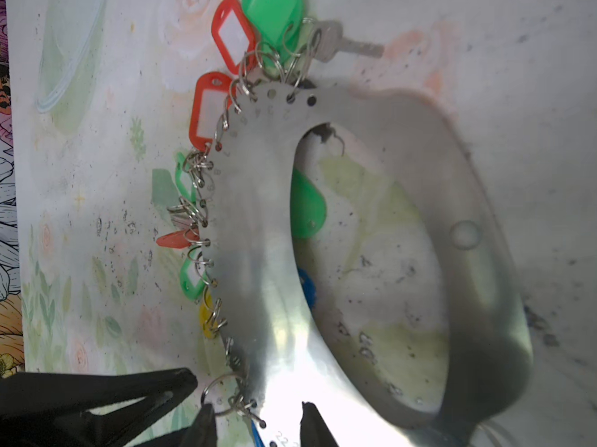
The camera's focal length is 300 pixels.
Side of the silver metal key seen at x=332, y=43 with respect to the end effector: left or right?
Right.
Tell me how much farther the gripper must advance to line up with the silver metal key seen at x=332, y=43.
Roughly 3.6 in.
